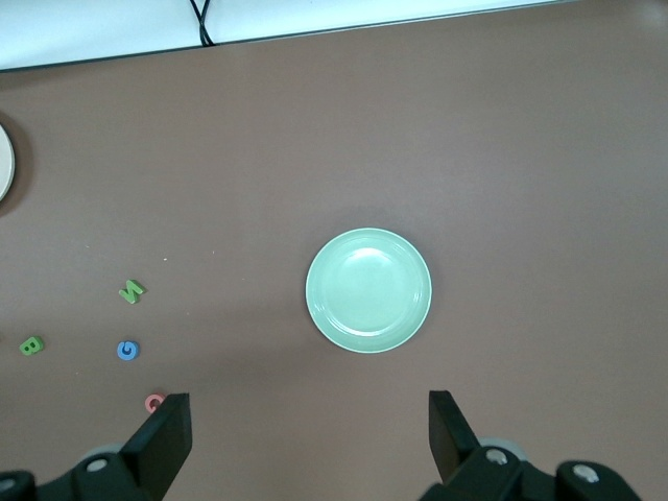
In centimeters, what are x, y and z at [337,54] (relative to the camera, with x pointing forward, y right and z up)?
(65.6, 0.2, 32.2)

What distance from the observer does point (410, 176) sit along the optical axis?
2.154ft

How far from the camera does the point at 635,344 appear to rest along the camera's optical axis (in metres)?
0.652

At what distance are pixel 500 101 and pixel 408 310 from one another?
1.213ft

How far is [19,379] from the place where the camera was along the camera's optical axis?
2.216 feet

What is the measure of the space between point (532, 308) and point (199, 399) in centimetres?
56.9

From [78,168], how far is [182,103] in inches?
8.05

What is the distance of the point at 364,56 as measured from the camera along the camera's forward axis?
0.655 metres

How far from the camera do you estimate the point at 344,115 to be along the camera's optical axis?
657 mm

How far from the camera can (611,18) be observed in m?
0.644

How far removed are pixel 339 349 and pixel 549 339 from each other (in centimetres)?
34.3

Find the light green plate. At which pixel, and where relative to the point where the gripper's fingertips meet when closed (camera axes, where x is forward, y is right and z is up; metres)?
(368, 290), offset (0.491, 0.063, -0.003)

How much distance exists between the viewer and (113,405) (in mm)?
673

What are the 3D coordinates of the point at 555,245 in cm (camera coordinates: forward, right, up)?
(65.2, 35.6, 1.0)

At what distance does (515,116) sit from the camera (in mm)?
651
